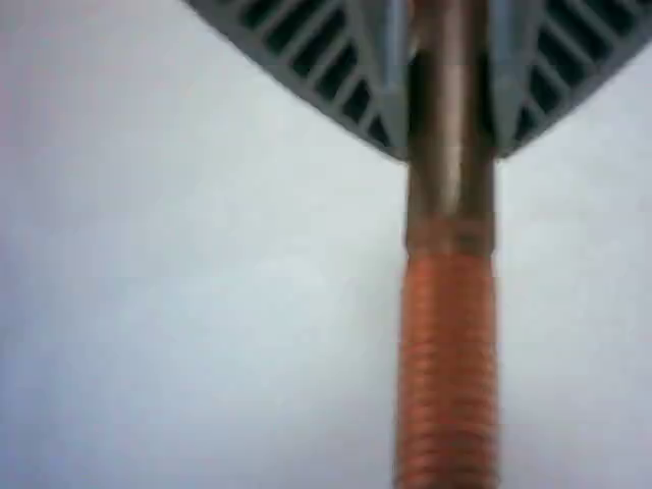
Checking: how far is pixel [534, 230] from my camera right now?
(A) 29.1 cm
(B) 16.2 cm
B

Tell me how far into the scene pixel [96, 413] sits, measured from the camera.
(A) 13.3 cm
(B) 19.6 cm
B

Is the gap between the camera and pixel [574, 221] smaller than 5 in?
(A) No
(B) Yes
A

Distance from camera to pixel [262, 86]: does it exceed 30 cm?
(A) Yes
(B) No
B

